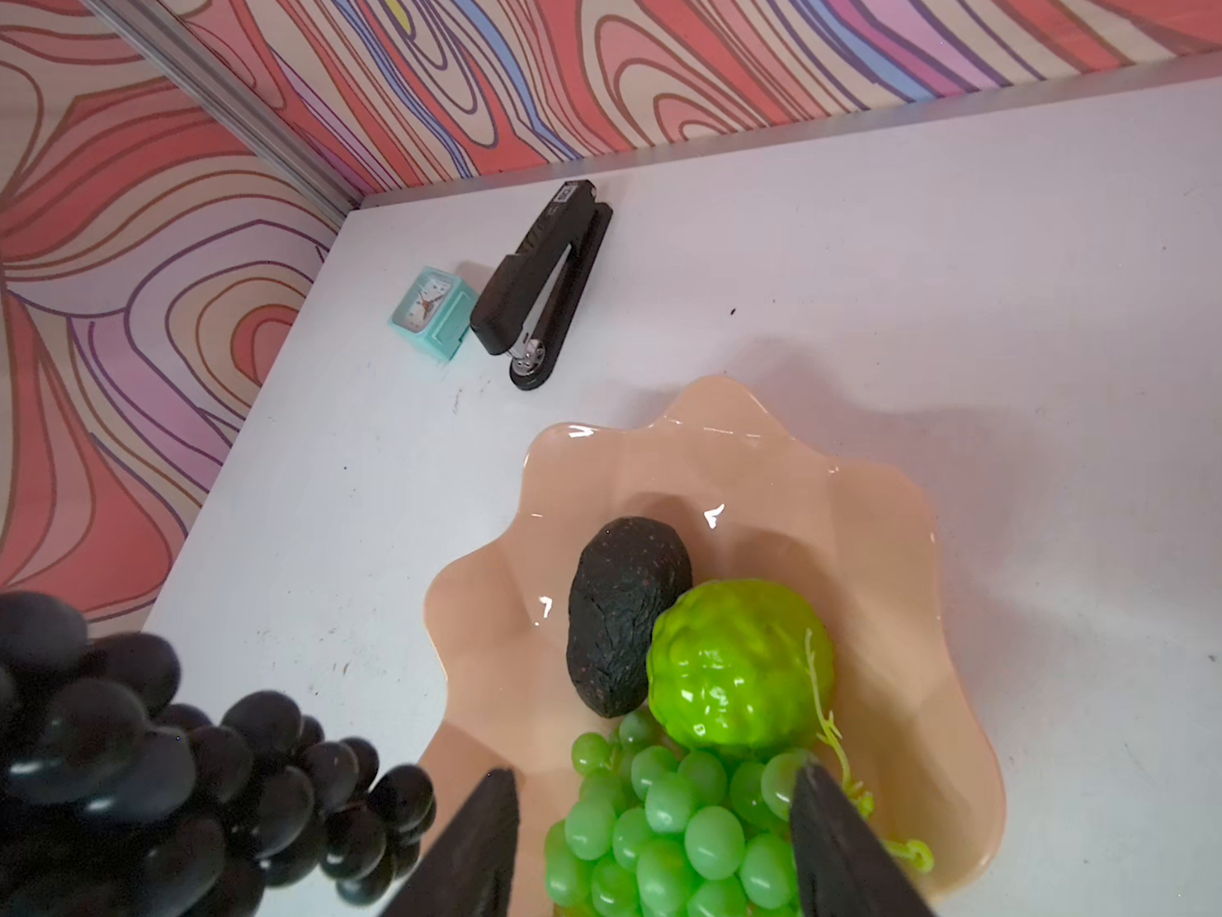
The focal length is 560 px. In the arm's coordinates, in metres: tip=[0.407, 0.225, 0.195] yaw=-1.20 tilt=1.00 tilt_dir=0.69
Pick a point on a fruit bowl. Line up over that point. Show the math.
Fruit bowl: pixel (776, 511)
Where the gripper would land: (788, 782)
Gap right in the image ≈ -0.004 m
Gap up in the image ≈ 0.106 m
Image right, in the arm's axes = (cos(yaw), sin(yaw)) = (cos(-1.20), sin(-1.20)) = (0.362, -0.932)
Image up, in the arm's axes = (-sin(yaw), cos(yaw)) = (0.932, 0.362)
Move = gap right × image right + gap up × image up = -0.004 × (0.362, -0.932) + 0.106 × (0.932, 0.362) = (0.097, 0.042) m
Target = tip + move = (0.407, 0.225) + (0.097, 0.042) = (0.504, 0.267) m
Distance to move = √(0.097² + 0.042²) = 0.106 m
Lined up before moving (within 0.02 m)? 0.106 ≥ 0.02, so no
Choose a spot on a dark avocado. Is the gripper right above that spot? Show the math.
Dark avocado: pixel (632, 576)
Where the gripper would land: (788, 782)
Gap right in the image ≈ -0.064 m
Gap up in the image ≈ 0.075 m
Image right, in the arm's axes = (cos(yaw), sin(yaw)) = (cos(-1.20), sin(-1.20)) = (0.362, -0.932)
Image up, in the arm's axes = (-sin(yaw), cos(yaw)) = (0.932, 0.362)
Move = gap right × image right + gap up × image up = -0.064 × (0.362, -0.932) + 0.075 × (0.932, 0.362) = (0.047, 0.087) m
Target = tip + move = (0.407, 0.225) + (0.047, 0.087) = (0.454, 0.312) m
Distance to move = √(0.047² + 0.087²) = 0.099 m
Lined up (within 0.02 m)? 0.099 ≥ 0.02, so no
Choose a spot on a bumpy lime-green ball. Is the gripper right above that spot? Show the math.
Bumpy lime-green ball: pixel (725, 662)
Where the gripper would land: (788, 782)
Gap right in the image ≈ -0.018 m
Gap up in the image ≈ 0.036 m
Image right, in the arm's axes = (cos(yaw), sin(yaw)) = (cos(-1.20), sin(-1.20)) = (0.362, -0.932)
Image up, in the arm's axes = (-sin(yaw), cos(yaw)) = (0.932, 0.362)
Move = gap right × image right + gap up × image up = -0.018 × (0.362, -0.932) + 0.036 × (0.932, 0.362) = (0.027, 0.030) m
Target = tip + move = (0.407, 0.225) + (0.027, 0.030) = (0.434, 0.255) m
Distance to move = √(0.027² + 0.030²) = 0.040 m
Lined up (within 0.02 m)? 0.040 ≥ 0.02, so no
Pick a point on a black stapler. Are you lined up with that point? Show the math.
Black stapler: pixel (522, 314)
Where the gripper would land: (788, 782)
Gap right in the image ≈ -0.158 m
Gap up in the image ≈ 0.264 m
Image right, in the arm's axes = (cos(yaw), sin(yaw)) = (cos(-1.20), sin(-1.20)) = (0.362, -0.932)
Image up, in the arm's axes = (-sin(yaw), cos(yaw)) = (0.932, 0.362)
Move = gap right × image right + gap up × image up = -0.158 × (0.362, -0.932) + 0.264 × (0.932, 0.362) = (0.189, 0.243) m
Target = tip + move = (0.407, 0.225) + (0.189, 0.243) = (0.596, 0.468) m
Distance to move = √(0.189² + 0.243²) = 0.308 m
Lined up (within 0.02 m)? 0.308 ≥ 0.02, so no
